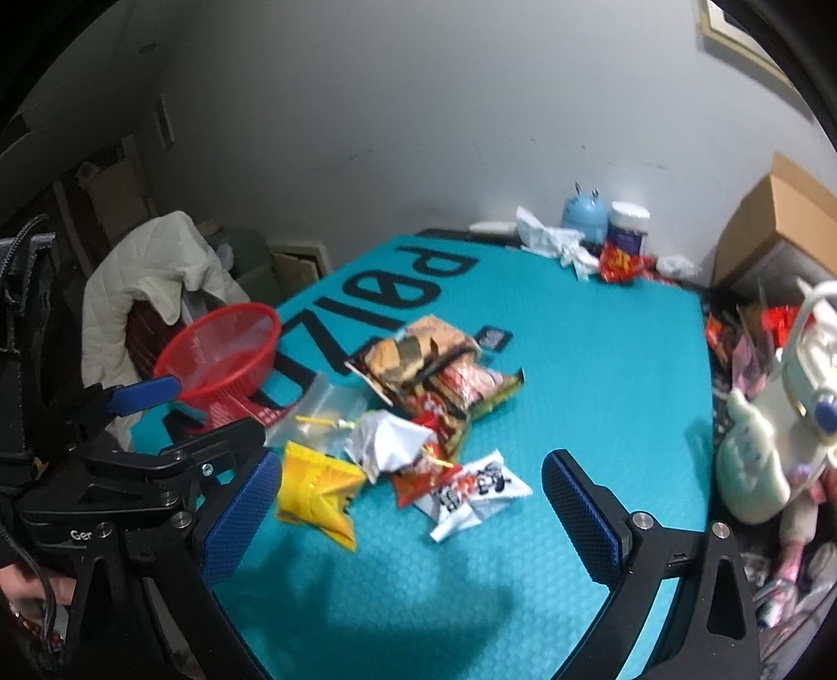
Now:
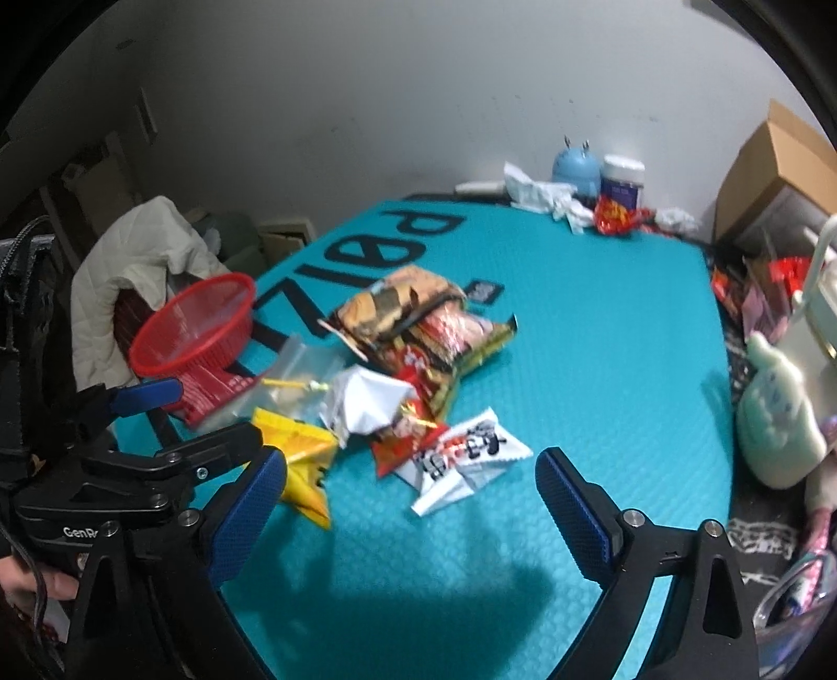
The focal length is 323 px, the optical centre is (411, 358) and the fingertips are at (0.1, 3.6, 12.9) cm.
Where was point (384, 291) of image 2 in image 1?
[406, 339]
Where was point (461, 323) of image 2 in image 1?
[475, 375]
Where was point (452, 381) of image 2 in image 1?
[465, 426]
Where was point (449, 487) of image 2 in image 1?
[461, 517]
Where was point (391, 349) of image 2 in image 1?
[412, 395]
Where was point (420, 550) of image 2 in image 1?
[433, 569]
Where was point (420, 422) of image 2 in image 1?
[438, 462]
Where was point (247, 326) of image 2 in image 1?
[270, 356]
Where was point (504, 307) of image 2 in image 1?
[512, 355]
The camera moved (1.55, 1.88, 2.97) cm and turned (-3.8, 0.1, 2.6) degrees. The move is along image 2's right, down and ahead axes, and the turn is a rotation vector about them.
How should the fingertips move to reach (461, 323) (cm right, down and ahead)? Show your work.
Same point in image 1: (475, 375)
Lens distortion: small
With the camera's turn undone = (475, 375) rotated by (3.8, -0.1, -2.6) degrees = (475, 351)
Parallax in y = 351 - 323 = 28 px
Pixels from centre = 351 - 358 = -7 px
Depth = (focal length * move down - pixels from centre * move ahead) / parallax = (323 * 1.88 - (-7) * 2.97) / 28 = (607.24 - (-20.79)) / 28 = 628.03 / 28 = 22.4 cm
Right of the camera = (x - centre x) * depth / focal length = (461 - 411) * 22.4 / 323 = 3.5 cm
Down from the camera = (y - centre y) * depth / focal length = (323 - 358) * 22.4 / 323 = -2.4 cm
Offset = (right, down, depth) - fingertips = (3.5, -2.4, 22.4) - (0.1, 3.6, 12.9) = (3.4, -6.0, 9.5) cm
Between the fingers? no
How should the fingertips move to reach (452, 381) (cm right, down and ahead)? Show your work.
Same point in image 1: (465, 426)
Lens distortion: too large to triangulate
Estimated depth ≈ 21.3 cm
Right of the camera = (x - centre x) * depth / focal length = (452 - 411) * 21.3 / 323 = 2.7 cm
Down from the camera = (y - centre y) * depth / focal length = (381 - 358) * 21.3 / 323 = 1.5 cm
Offset = (right, down, depth) - fingertips = (2.7, 1.5, 21.3) - (0.1, 3.6, 12.9) = (2.6, -2.1, 8.4) cm
Between the fingers? no
